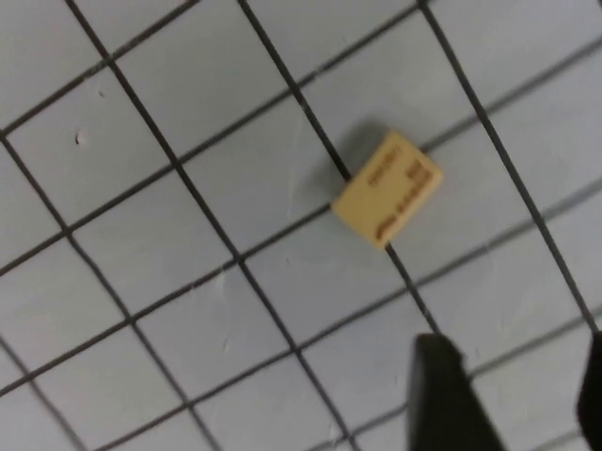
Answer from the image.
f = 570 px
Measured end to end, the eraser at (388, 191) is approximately 3.6 cm.
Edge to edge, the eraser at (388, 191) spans 2.6 cm.
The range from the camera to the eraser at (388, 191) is 20.4 cm.
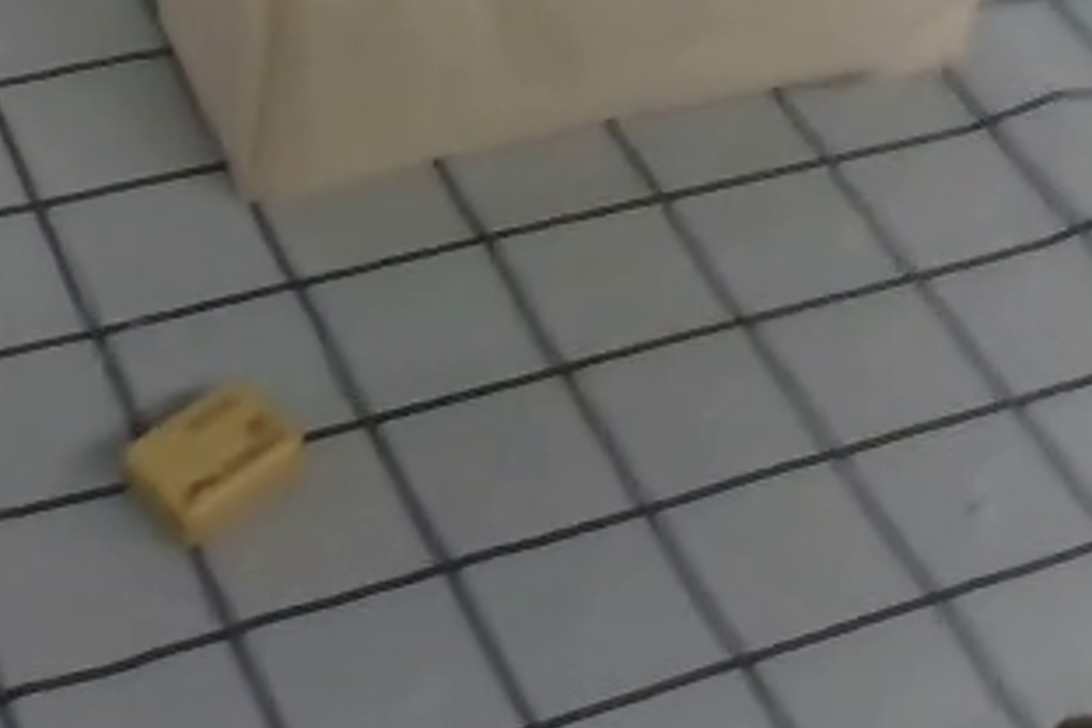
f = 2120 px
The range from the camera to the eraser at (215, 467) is 45.0 cm.
